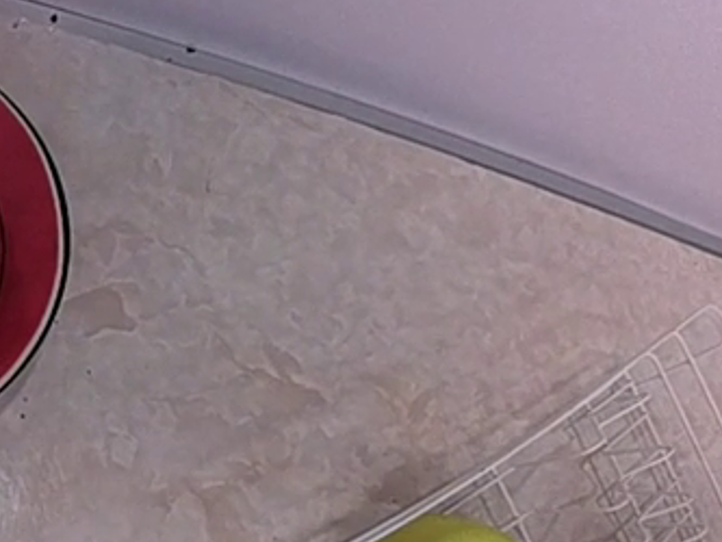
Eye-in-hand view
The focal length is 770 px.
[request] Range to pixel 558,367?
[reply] 57 cm.
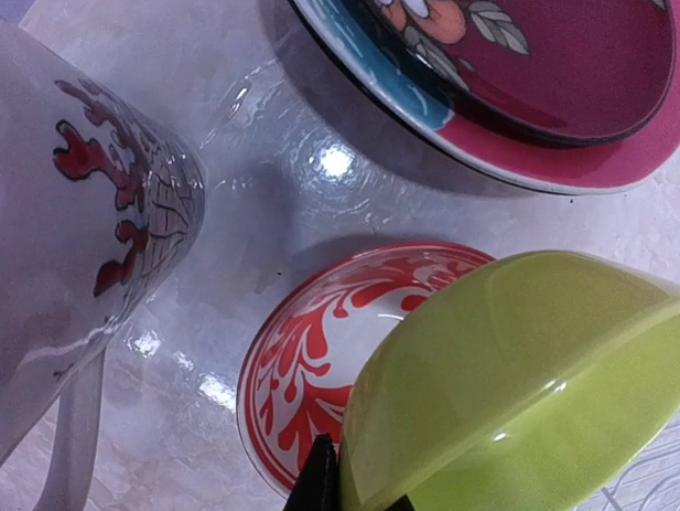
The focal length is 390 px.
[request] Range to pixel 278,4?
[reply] 15 cm.
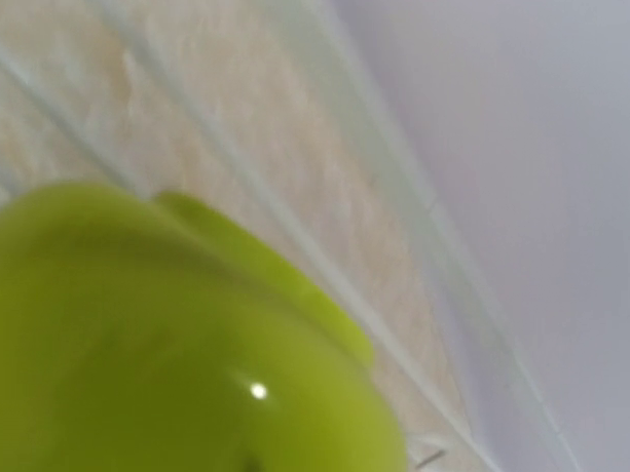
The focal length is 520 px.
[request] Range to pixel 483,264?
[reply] 43 cm.
